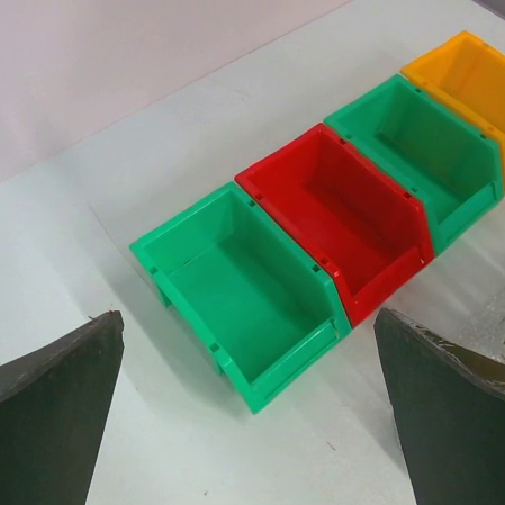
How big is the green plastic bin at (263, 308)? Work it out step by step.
True span ≈ 18.6 cm
Opposite edges: (181, 214), (309, 365)
Span in pixels = √((309 − 181)² + (365 − 214)²) = 198 px
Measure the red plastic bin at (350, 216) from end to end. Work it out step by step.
True span ≈ 18.4 cm
Opposite edges: (290, 143), (401, 283)
Span in pixels = √((401 − 290)² + (283 − 143)²) = 179 px
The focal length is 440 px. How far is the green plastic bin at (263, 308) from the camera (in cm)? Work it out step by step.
Distance from the camera = focal length × true span / span in pixels = 440 × 18.6 / 198 = 41.3 cm
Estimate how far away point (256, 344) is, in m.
0.44
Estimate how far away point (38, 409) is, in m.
0.09
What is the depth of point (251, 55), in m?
0.64
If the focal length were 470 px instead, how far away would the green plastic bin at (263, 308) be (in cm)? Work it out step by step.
Distance from the camera = focal length × true span / span in pixels = 470 × 18.6 / 198 = 44.2 cm
